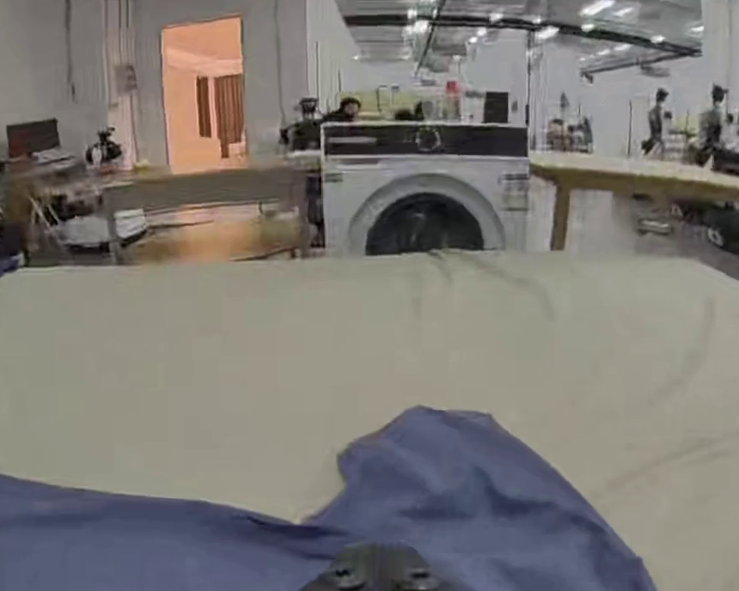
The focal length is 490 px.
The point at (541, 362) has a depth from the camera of 534 millimetres.
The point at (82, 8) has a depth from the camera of 4794 millimetres.
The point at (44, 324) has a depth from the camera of 694 millimetres.
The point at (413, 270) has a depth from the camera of 881 millimetres.
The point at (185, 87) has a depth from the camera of 6252 millimetres.
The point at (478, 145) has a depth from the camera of 1306 millimetres.
